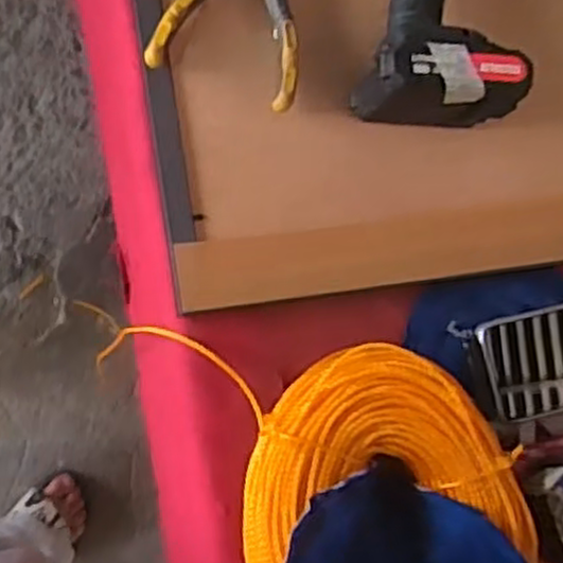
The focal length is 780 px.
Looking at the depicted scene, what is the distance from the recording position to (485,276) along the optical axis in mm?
638

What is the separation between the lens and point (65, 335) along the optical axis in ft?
4.24

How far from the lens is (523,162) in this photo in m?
0.66

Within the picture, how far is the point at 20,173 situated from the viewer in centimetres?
129.0

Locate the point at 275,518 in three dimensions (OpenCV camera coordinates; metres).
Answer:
(-0.006, 0.153, 0.512)

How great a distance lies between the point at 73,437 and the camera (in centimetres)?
128.1

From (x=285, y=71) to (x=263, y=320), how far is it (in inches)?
7.27

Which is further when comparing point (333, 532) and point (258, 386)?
point (258, 386)

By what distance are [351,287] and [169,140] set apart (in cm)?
17.5

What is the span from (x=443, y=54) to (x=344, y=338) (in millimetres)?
212

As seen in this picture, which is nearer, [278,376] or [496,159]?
[278,376]

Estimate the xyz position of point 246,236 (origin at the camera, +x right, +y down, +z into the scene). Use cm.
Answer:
(-2.7, -3.3, 58.2)

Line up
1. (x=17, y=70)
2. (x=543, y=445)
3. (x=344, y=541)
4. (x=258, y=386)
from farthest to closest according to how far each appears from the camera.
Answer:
(x=17, y=70)
(x=543, y=445)
(x=258, y=386)
(x=344, y=541)

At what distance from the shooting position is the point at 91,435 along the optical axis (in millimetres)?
1290

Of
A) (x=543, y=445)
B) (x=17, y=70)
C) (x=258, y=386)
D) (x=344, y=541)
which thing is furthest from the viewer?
(x=17, y=70)

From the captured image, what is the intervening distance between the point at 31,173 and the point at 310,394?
91.7 cm

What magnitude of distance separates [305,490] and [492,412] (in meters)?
0.18

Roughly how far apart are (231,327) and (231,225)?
0.08 m

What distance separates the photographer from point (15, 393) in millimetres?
1266

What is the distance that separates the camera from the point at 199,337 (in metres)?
0.57

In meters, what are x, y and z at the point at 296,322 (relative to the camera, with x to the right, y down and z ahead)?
(0.009, 0.031, 0.601)

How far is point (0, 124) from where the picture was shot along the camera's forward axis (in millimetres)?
1283

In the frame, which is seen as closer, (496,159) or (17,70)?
(496,159)
